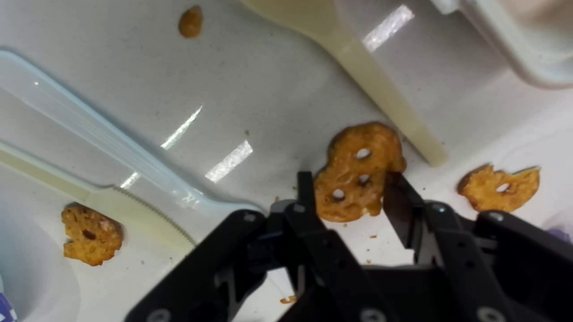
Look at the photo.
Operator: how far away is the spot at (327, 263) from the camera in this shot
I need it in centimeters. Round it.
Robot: about 9 cm
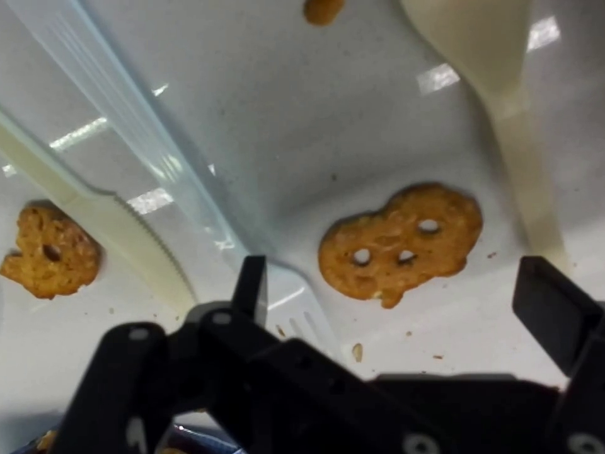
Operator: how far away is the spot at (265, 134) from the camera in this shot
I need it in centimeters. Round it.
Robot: about 15 cm
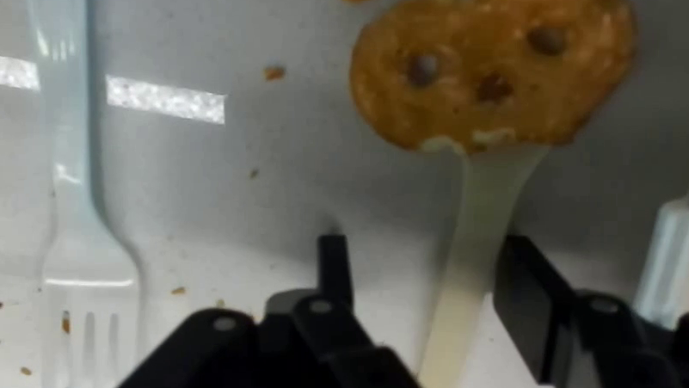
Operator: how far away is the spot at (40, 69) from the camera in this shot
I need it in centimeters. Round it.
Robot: about 15 cm
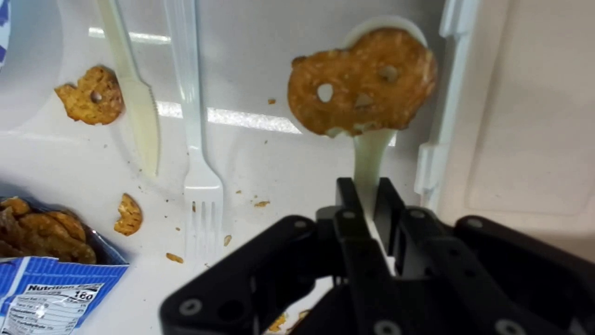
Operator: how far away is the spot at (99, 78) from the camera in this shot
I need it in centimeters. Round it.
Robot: about 21 cm
